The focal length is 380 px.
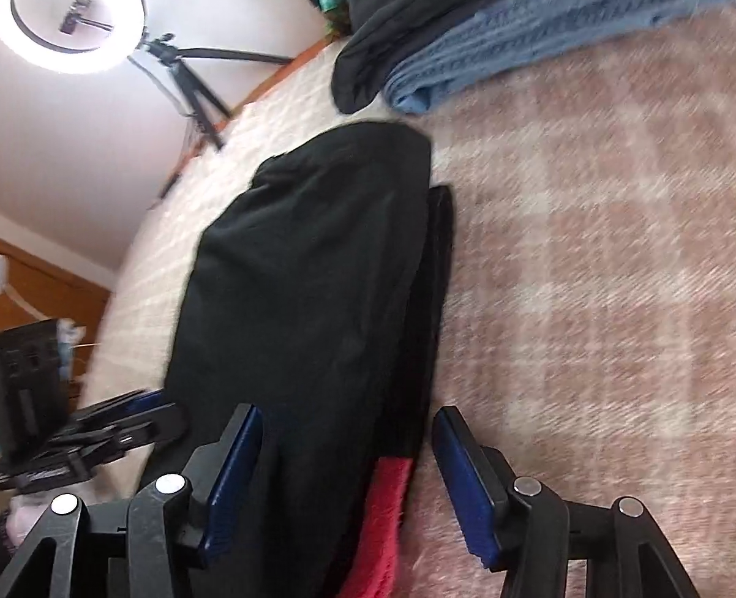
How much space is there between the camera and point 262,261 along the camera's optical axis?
17.8cm

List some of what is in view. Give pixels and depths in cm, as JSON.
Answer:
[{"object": "tripod", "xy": [187, 80], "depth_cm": 41.1}, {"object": "pants", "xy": [300, 317], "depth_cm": 15.6}]

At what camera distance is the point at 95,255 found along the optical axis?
1.498 meters

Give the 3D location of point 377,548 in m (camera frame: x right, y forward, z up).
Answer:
(0.004, 0.103, -0.080)

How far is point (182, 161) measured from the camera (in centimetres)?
73.2

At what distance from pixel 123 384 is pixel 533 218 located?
1.539 ft

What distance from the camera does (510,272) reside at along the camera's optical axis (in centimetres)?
12.9

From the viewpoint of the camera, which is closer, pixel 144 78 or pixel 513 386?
pixel 513 386

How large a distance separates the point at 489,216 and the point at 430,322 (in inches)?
1.96

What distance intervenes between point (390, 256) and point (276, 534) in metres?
0.112

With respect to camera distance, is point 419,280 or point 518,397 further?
point 419,280

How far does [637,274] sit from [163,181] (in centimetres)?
100.1

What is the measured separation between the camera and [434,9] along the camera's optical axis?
13.9 cm

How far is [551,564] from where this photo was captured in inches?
1.92

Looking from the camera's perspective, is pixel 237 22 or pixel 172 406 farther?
pixel 237 22

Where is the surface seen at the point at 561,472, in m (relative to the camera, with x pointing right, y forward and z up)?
(0.057, 0.090, -0.049)

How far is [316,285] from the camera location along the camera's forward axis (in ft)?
0.512

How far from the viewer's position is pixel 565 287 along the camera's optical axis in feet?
0.369
